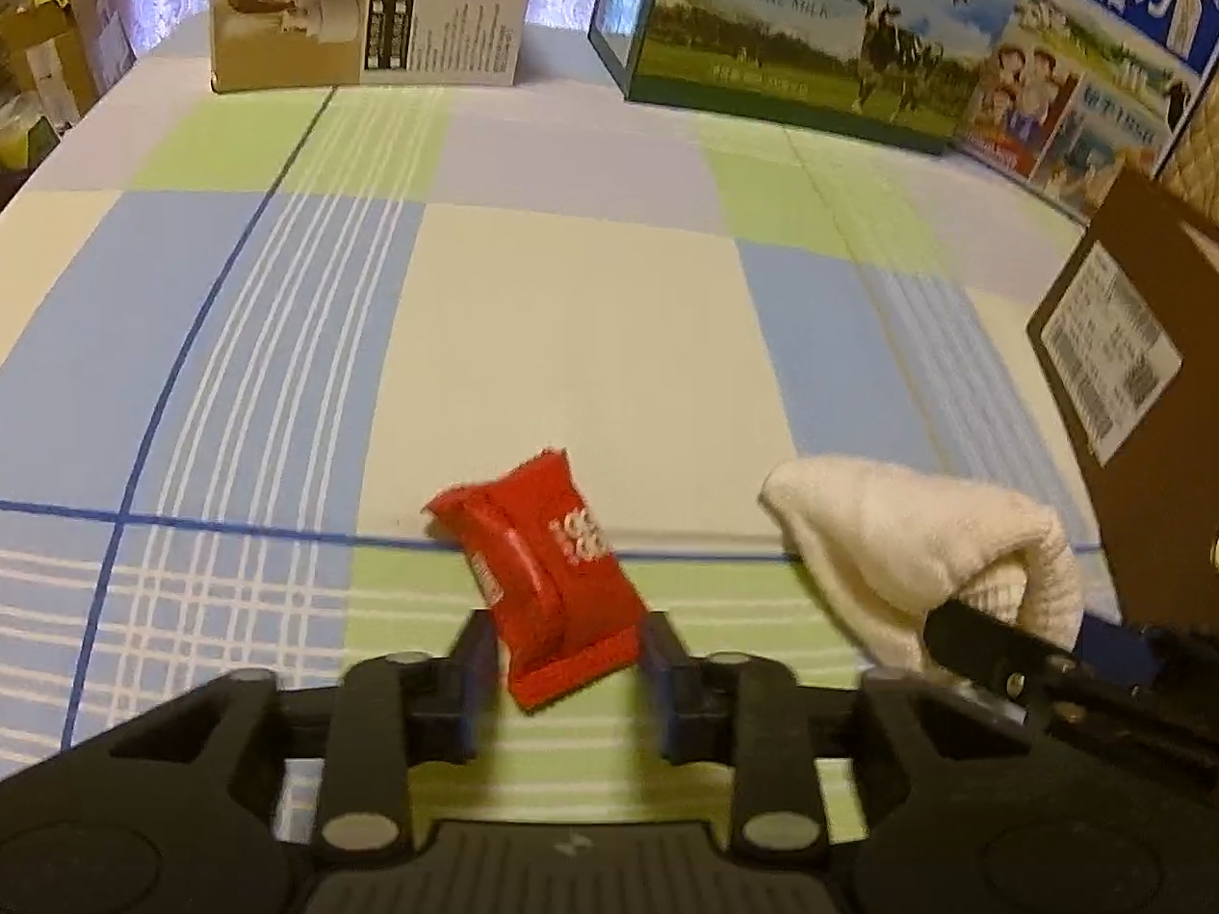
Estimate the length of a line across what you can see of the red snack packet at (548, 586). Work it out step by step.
Real size ≈ 5.8 cm
Edges: (500, 479), (591, 680)
Size in pixels = sqrt((591 - 500)^2 + (680 - 479)^2) = 221 px
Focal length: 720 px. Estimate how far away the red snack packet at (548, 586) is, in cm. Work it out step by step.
Distance = focal length * real size / size in pixels = 720 * 5.8 / 221 = 18.9 cm
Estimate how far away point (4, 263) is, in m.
0.233
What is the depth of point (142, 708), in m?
0.151
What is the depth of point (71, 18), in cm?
56.9
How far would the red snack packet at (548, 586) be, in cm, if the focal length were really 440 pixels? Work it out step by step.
Distance = focal length * real size / size in pixels = 440 * 5.8 / 221 = 11.5 cm
